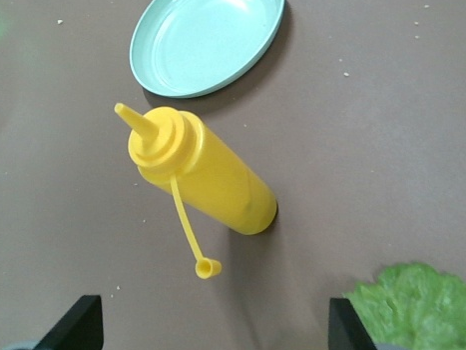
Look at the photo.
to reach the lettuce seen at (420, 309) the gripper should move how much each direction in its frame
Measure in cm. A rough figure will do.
Right 13 centimetres, down 5 centimetres, forward 8 centimetres
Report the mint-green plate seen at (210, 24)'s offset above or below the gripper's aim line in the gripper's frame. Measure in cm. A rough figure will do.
Up 19 centimetres
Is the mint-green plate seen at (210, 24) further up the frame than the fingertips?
Yes
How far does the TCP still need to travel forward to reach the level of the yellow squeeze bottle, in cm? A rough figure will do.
6 centimetres
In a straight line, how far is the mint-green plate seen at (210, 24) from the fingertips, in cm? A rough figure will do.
37 centimetres
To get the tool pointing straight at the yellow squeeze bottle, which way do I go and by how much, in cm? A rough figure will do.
Left 3 centimetres, up 6 centimetres
